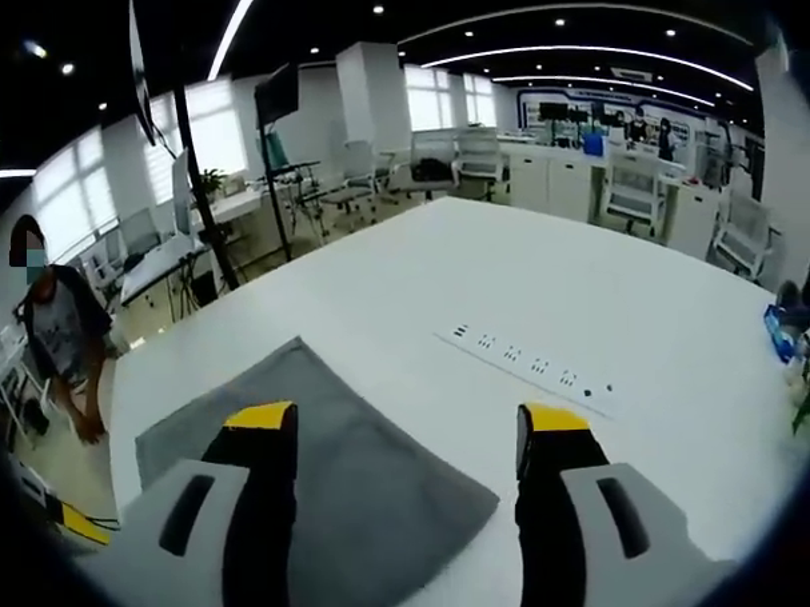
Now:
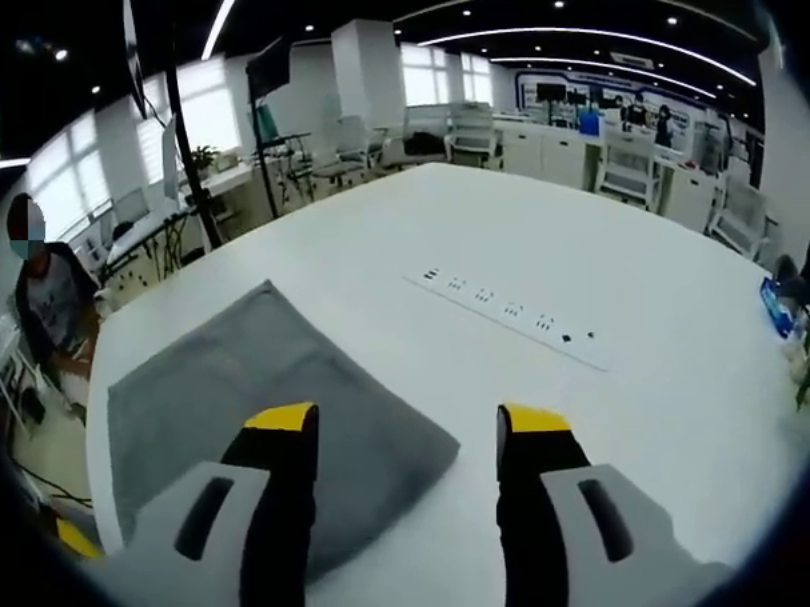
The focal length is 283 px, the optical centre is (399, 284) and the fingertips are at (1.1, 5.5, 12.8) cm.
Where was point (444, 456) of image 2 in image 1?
[483, 511]
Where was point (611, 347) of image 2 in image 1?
[624, 395]
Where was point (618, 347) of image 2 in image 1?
[629, 393]
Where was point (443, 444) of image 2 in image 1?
[483, 500]
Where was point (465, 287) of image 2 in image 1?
[494, 345]
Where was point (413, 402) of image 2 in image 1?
[453, 463]
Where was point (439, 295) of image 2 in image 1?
[469, 353]
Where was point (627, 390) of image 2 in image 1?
[639, 436]
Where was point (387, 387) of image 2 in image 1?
[429, 450]
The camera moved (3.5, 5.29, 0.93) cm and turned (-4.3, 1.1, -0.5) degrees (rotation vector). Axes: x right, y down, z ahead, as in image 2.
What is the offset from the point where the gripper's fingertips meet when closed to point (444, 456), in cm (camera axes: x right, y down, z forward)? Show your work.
Match in image 1: (483, 511)
Lens distortion: too large to triangulate
Depth by eye ≈ 19.6 cm
Right of the camera ≈ 3.6 cm
Down from the camera ≈ 14.0 cm
From the fingertips = (right, down, depth) - fingertips = (3.6, 14.0, 19.6) - (1.1, 5.5, 12.8) = (2.5, 8.5, 6.8) cm
If I closed now, would that point be between the fingertips? no
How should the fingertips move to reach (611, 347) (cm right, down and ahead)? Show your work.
Match in image 1: (624, 395)
Lens distortion: too large to triangulate
Depth by eye ≈ 24.9 cm
Right of the camera ≈ 24.1 cm
Down from the camera ≈ 7.2 cm
From the fingertips = (right, down, depth) - fingertips = (24.1, 7.2, 24.9) - (1.1, 5.5, 12.8) = (23.0, 1.7, 12.1) cm
If I closed now, would that point be between the fingertips? no
